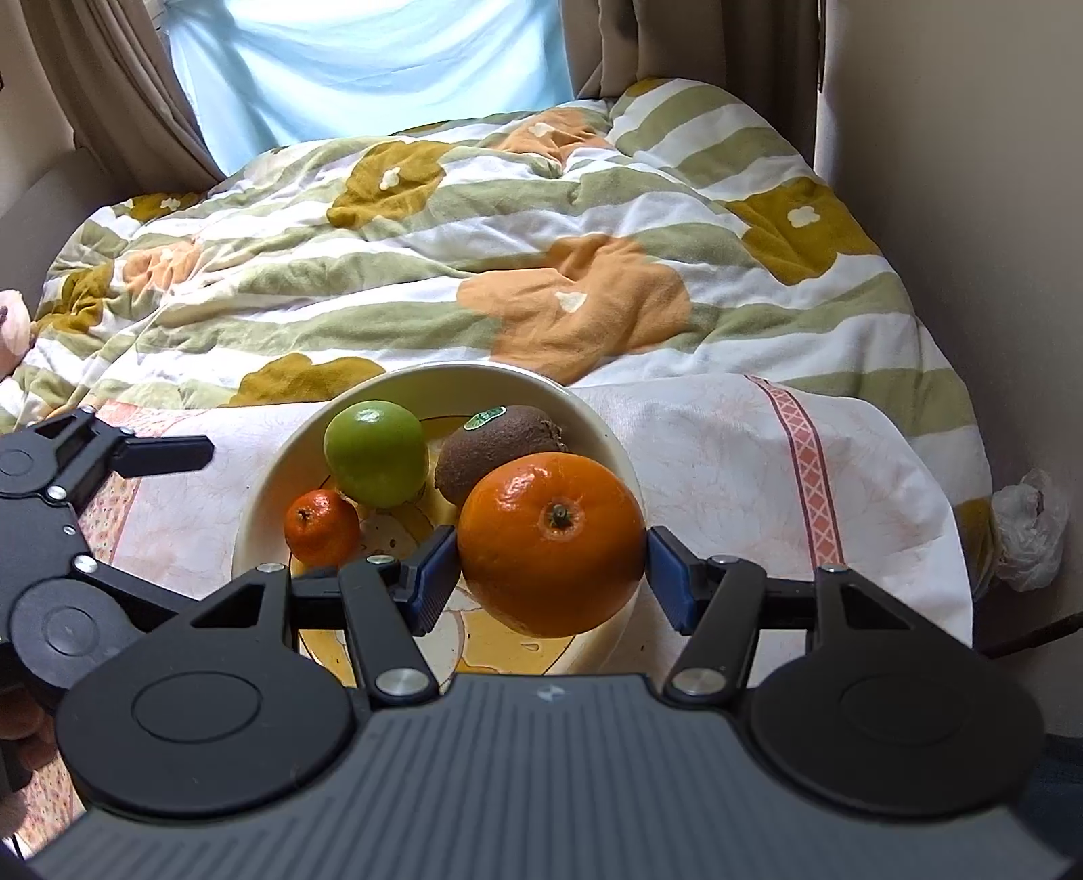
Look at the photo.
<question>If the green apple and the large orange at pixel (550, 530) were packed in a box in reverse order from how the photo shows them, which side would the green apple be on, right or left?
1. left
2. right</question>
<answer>2.</answer>
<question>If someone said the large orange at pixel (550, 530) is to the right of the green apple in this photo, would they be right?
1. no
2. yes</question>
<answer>2.</answer>
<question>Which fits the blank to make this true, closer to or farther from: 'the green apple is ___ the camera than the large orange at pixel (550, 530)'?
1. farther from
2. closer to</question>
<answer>1.</answer>
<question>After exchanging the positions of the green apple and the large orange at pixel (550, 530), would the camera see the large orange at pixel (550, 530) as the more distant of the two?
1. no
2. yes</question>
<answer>2.</answer>
